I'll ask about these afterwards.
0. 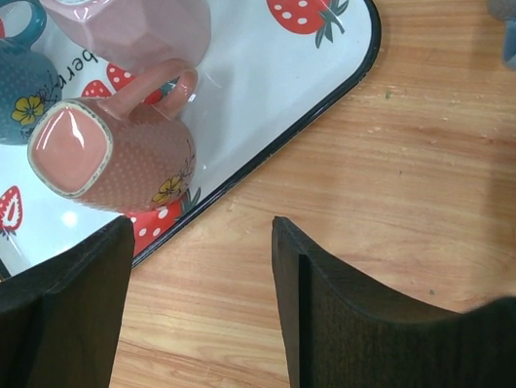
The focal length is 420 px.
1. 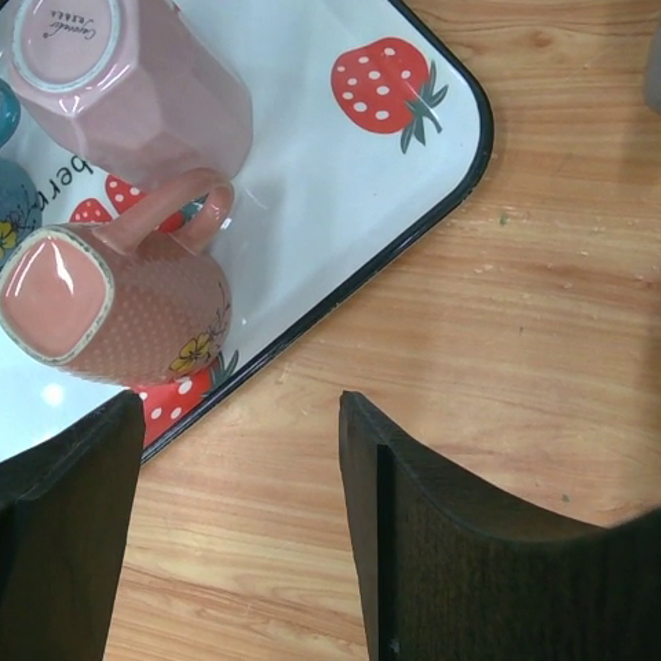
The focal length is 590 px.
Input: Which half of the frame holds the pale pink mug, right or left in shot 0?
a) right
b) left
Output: b
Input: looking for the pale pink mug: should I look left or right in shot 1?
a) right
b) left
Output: b
